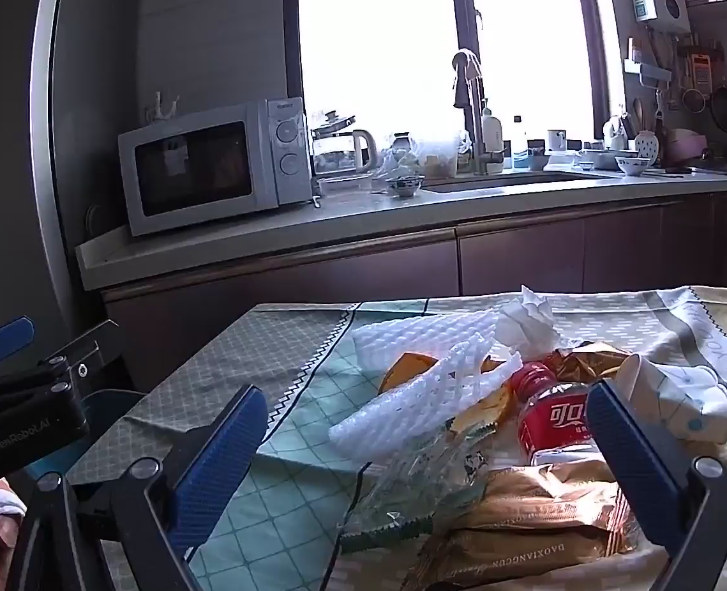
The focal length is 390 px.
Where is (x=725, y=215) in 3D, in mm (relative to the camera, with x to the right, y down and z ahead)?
(1328, -289, 970)

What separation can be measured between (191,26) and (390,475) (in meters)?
1.364

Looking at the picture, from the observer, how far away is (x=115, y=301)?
662 mm

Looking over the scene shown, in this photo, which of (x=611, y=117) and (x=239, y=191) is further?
(x=611, y=117)

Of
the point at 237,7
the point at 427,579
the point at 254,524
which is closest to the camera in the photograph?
the point at 427,579

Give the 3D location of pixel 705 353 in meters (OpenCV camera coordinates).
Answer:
(0.323, 0.061, 0.267)

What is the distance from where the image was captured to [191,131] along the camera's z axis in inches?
30.35

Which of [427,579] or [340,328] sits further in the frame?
[340,328]

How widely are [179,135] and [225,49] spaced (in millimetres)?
490

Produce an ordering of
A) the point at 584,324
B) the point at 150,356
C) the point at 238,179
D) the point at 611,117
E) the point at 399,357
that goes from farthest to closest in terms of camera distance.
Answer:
the point at 611,117, the point at 238,179, the point at 150,356, the point at 584,324, the point at 399,357

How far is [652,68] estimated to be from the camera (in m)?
1.203

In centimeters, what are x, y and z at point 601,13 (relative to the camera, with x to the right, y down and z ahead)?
(108.6, -137.0, 125.8)

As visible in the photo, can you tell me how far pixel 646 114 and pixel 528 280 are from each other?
4.354 feet

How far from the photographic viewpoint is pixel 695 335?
29.0 cm

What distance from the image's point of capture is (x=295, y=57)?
1.156 m

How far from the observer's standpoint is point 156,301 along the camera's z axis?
679mm

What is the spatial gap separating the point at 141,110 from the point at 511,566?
54.44 inches

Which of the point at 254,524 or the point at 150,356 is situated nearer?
the point at 254,524

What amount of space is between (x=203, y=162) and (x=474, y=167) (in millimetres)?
873

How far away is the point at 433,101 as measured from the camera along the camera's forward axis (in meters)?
1.332

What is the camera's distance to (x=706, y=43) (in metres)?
1.163

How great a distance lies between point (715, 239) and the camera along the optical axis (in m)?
0.982

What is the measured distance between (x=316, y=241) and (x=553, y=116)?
1.372 m
